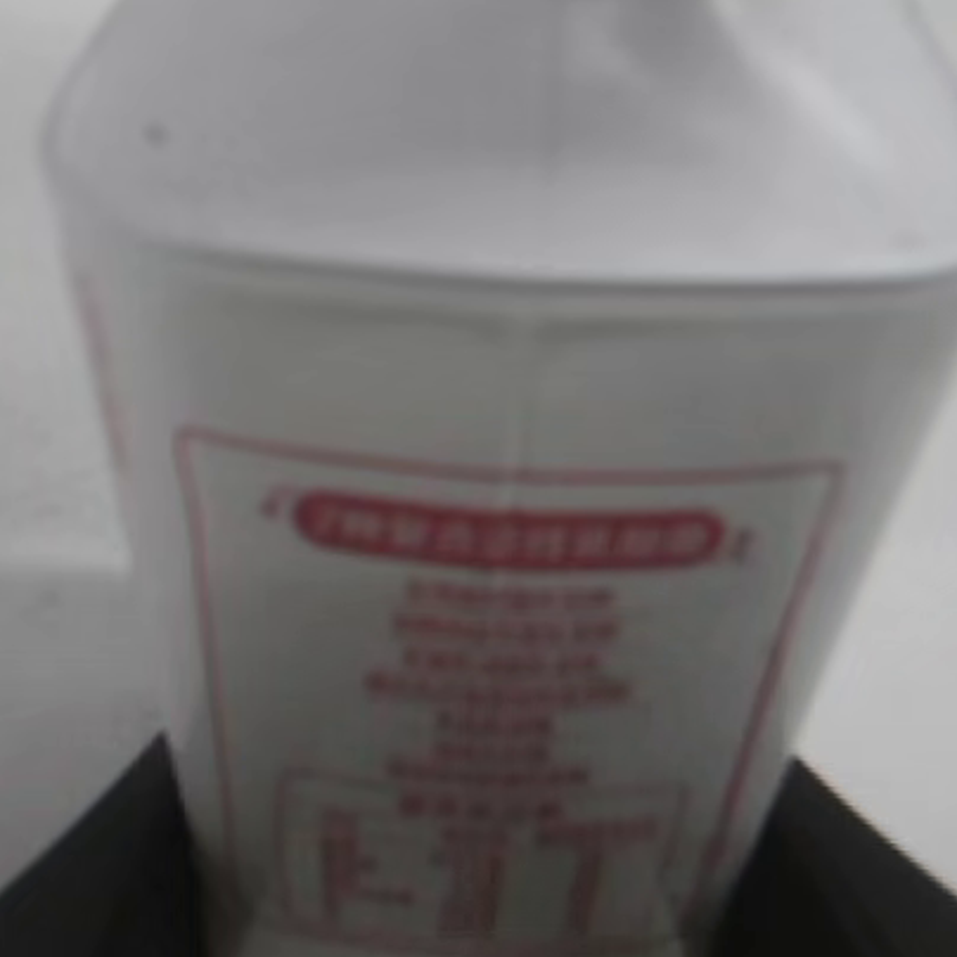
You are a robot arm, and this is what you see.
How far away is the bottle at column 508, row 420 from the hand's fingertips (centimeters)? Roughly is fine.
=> about 6 cm
